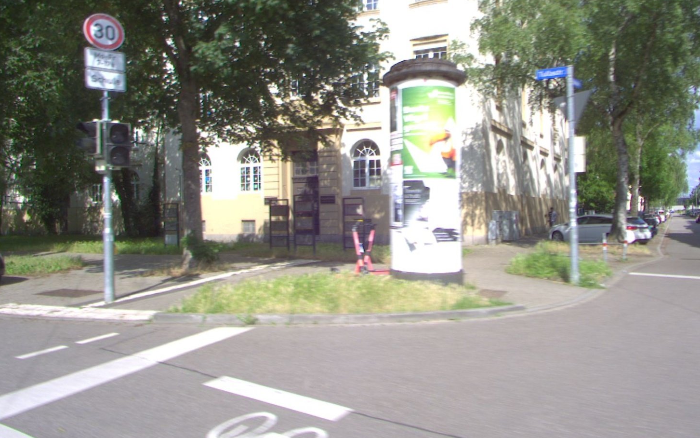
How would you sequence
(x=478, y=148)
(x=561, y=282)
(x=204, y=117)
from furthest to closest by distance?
(x=478, y=148) > (x=204, y=117) > (x=561, y=282)

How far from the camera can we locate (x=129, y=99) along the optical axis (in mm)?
12567

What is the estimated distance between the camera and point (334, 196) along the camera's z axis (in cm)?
2297

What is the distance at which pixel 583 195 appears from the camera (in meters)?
57.2

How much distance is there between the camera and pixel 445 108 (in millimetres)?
8769

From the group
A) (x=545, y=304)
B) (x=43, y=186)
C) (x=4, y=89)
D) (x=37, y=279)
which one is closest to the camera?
(x=545, y=304)

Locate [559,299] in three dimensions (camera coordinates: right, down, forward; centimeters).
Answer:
(371, 137, 820)

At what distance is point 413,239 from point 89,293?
6376 mm

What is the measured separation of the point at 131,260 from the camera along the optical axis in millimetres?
15472

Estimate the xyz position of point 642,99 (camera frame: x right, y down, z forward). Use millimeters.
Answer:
(9836, -3869, 15321)

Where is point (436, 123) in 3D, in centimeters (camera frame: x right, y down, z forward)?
(163, -170, 873)

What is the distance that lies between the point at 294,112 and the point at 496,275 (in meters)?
7.74

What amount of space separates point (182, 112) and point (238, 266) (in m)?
4.07

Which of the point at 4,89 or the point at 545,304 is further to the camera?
the point at 4,89

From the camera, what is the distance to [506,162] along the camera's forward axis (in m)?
24.1

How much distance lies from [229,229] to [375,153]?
894 cm

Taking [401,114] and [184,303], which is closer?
[184,303]

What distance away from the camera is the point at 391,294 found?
7325mm

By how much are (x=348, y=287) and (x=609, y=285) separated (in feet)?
19.7

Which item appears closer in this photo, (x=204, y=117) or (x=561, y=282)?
(x=561, y=282)

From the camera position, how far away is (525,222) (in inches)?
1059

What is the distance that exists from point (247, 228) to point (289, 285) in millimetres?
18086

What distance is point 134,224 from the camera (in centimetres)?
3279
